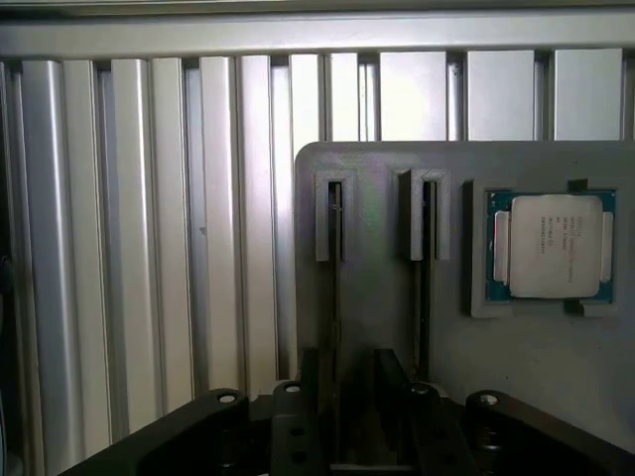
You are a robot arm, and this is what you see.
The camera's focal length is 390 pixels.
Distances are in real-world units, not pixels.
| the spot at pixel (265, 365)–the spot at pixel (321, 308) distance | 4.2 centimeters. |
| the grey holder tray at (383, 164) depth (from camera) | 16.9 centimeters. |
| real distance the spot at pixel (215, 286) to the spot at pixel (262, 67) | 10.4 centimeters. |
